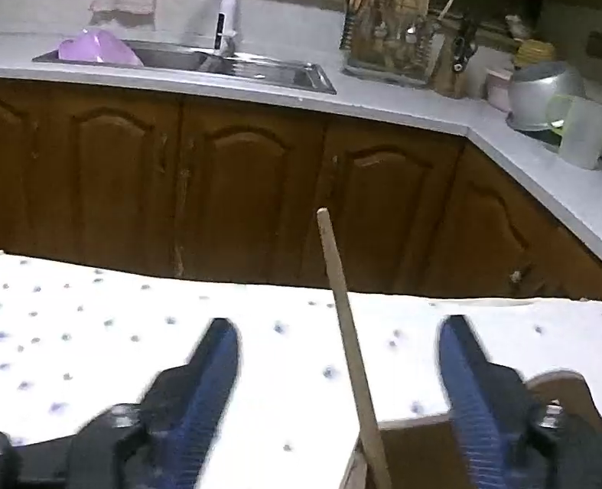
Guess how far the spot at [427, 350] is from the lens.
Approx. 16.7 in

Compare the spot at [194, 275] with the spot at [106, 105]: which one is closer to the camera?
The spot at [106, 105]

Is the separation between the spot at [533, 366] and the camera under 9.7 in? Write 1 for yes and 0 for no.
0

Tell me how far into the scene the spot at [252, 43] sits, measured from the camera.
Approx. 57.7 in

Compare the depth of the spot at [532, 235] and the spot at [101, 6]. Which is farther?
The spot at [101, 6]

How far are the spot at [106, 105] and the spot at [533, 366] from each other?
Approx. 40.7 in

